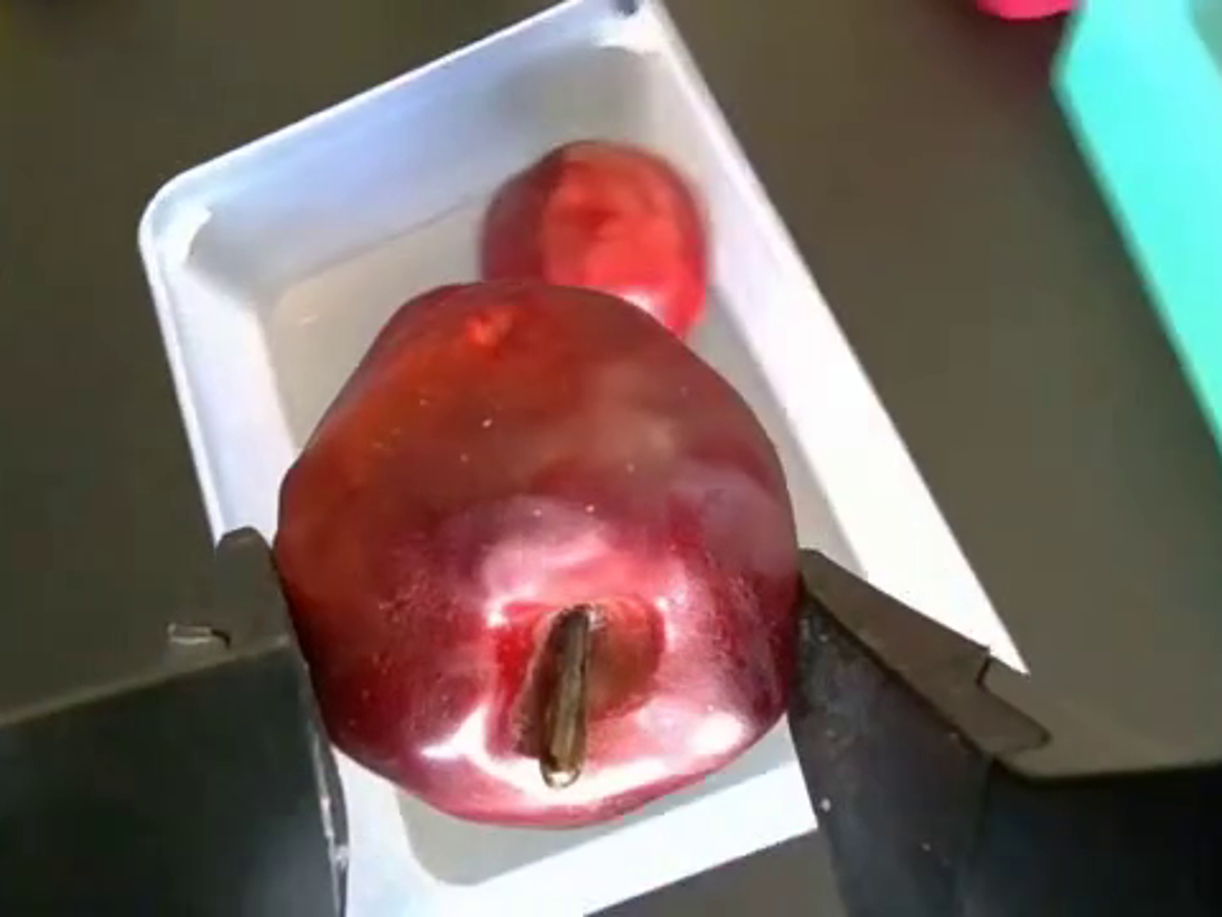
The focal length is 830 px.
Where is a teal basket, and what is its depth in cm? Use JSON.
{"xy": [1207, 85], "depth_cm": 23.7}
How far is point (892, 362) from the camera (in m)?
0.301
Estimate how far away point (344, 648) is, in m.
0.085
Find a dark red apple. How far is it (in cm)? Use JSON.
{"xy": [538, 536], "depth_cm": 8.2}
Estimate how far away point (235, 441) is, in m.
0.278
